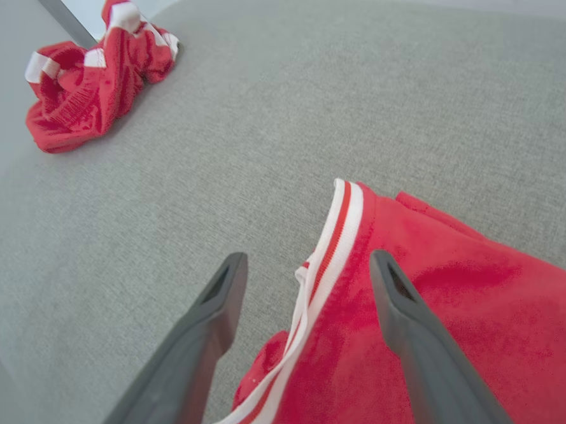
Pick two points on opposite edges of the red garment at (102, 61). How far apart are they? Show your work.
Real size ≈ 16.1 cm
Edges: (29, 130), (146, 21)
Size in pixels = sqrt((146 - 29)^2 + (130 - 21)^2) = 160 px
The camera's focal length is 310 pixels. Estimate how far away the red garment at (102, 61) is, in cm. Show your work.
Depth = focal length * real size / size in pixels = 310 * 16.1 / 160 = 31.2 cm
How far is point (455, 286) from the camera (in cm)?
13.7
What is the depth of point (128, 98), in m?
0.297
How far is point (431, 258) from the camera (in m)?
0.137
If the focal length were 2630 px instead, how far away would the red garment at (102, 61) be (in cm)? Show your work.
Depth = focal length * real size / size in pixels = 2630 * 16.1 / 160 = 264.6 cm
